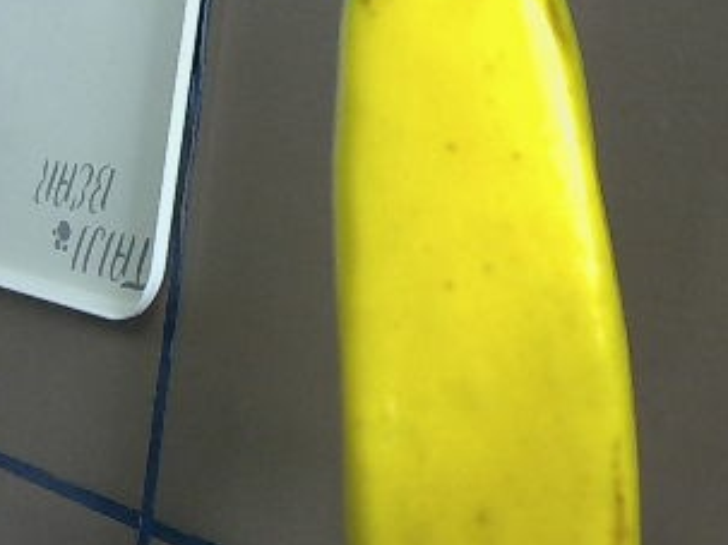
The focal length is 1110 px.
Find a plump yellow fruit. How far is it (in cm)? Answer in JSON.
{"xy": [493, 481], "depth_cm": 13.0}
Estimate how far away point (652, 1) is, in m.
0.443
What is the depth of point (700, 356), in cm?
41.3
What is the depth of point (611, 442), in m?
0.130
